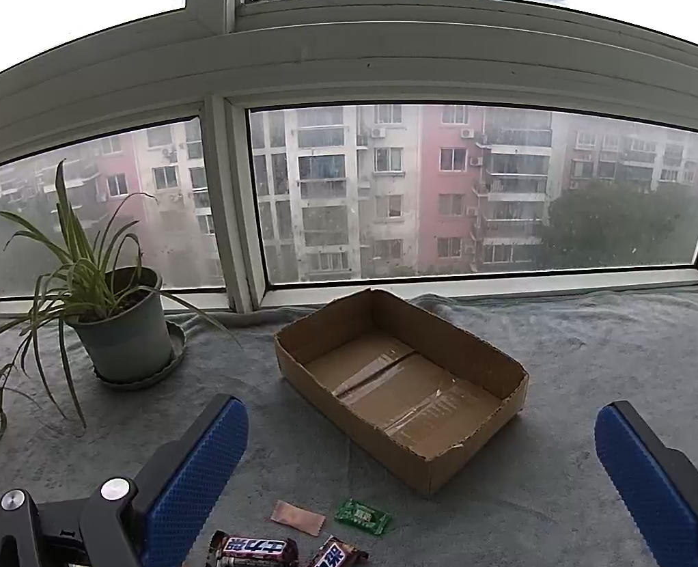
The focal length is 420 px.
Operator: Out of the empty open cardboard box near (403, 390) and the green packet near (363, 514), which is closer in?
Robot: the green packet
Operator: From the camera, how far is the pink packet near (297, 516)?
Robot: roughly 34.2 centimeters
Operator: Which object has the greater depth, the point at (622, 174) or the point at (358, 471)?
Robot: the point at (622, 174)
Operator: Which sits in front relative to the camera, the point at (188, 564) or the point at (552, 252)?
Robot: the point at (188, 564)
